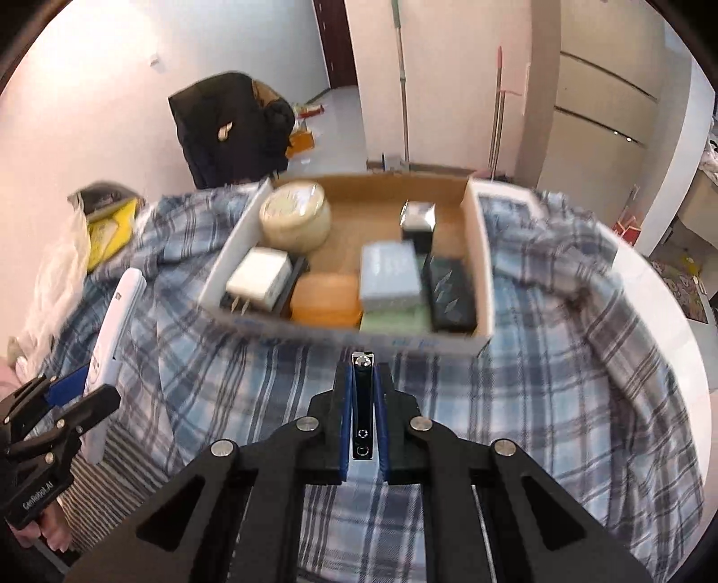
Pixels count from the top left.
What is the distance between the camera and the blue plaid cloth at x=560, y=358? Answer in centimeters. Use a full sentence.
The distance from the camera to the blue plaid cloth at x=560, y=358 is 18.5 centimeters.
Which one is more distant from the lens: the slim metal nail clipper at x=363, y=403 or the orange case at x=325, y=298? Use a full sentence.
Depth comparison of the slim metal nail clipper at x=363, y=403 and the orange case at x=325, y=298: the farther is the orange case.
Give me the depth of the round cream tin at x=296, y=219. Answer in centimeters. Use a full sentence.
The distance from the camera to the round cream tin at x=296, y=219 is 24.9 centimeters.
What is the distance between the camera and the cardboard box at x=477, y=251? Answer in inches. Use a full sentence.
Relative to the camera, the cardboard box at x=477, y=251 sits at a depth of 8.8 inches.
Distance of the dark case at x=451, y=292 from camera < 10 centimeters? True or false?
False
